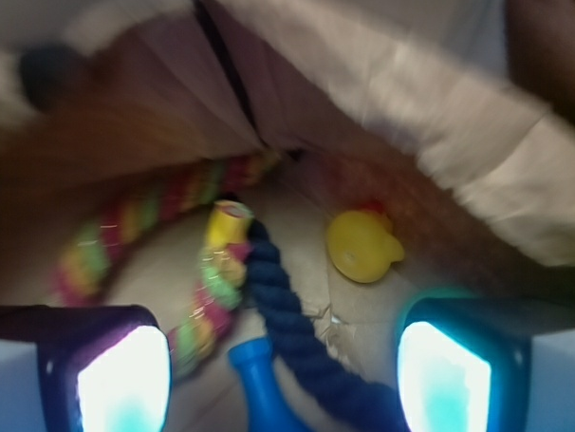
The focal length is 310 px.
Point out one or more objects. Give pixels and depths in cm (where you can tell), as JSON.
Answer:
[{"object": "paper wall", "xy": [442, 107], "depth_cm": 6.1}, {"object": "dark blue rope", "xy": [286, 315]}, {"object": "yellow duck", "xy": [362, 248], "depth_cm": 13.1}]

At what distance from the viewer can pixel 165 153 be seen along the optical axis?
0.108m

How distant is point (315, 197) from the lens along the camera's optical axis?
0.154 m

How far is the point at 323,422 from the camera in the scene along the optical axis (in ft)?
0.363

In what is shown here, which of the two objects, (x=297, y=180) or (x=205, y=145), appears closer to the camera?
(x=205, y=145)

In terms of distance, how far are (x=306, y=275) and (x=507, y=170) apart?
94 mm

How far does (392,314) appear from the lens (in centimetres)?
13.7

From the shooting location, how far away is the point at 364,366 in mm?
127

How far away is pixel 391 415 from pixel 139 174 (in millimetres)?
131

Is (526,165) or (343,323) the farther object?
(343,323)

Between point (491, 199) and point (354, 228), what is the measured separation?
0.230 ft

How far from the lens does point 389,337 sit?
133mm

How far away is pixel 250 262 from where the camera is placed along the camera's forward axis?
12.0 cm

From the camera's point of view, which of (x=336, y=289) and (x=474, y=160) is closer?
(x=474, y=160)

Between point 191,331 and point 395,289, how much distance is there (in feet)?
0.291

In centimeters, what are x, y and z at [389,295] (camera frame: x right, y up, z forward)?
(4.5, -3.5, 14.0)

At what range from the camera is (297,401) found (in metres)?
0.114

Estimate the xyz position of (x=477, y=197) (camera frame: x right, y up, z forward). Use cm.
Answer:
(4.0, 0.4, 6.5)
